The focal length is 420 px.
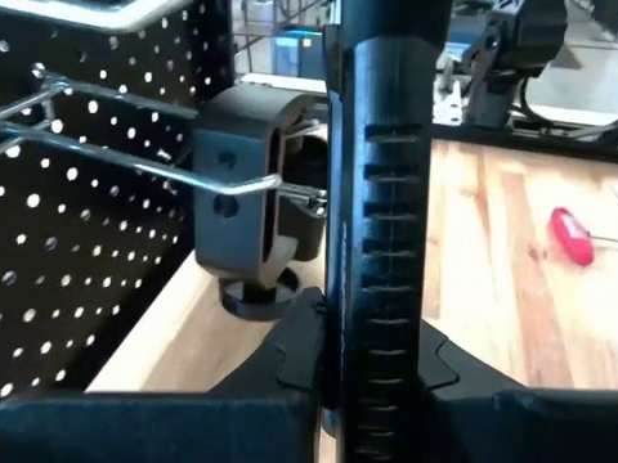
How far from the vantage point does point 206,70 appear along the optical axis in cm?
32.0

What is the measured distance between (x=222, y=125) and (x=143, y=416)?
0.11 metres

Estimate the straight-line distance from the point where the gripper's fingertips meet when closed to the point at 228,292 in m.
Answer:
0.10

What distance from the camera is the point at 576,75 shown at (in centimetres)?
331.5

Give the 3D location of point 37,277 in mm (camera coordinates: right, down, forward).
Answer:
(-131, 22, 200)

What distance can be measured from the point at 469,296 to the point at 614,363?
0.340 feet

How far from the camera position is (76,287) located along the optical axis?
0.747 ft

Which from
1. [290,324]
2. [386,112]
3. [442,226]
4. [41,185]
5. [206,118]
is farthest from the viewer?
[442,226]

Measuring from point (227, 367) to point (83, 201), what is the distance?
0.451 feet

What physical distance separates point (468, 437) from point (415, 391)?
15 millimetres

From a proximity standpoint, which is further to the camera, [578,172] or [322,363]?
[578,172]

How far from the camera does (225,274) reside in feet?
0.52

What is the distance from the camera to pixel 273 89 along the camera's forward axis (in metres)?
0.16

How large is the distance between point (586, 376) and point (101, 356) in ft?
1.03

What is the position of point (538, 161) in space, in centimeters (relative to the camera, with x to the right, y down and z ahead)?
(28.9, -8.8, 52.1)

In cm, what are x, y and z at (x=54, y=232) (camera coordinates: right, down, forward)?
(-12.5, 0.0, 20.4)

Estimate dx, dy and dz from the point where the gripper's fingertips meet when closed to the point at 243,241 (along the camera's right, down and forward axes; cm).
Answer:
(-3.3, -1.7, 3.9)

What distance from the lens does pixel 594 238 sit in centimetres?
39.7

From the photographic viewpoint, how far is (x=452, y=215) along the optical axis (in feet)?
1.39

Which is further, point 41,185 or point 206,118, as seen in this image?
point 41,185

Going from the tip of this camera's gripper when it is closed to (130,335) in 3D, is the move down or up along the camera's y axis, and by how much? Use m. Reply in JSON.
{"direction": "down", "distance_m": 0.054}

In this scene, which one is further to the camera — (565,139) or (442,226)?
(565,139)

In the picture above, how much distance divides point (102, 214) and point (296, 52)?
2.23 meters

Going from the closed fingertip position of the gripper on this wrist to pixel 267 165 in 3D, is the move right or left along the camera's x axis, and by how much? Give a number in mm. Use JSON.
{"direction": "left", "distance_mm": 24}

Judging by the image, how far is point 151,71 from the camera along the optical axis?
254mm

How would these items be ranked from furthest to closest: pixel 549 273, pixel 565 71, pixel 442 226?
pixel 565 71 > pixel 442 226 > pixel 549 273

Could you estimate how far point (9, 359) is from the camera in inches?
7.58
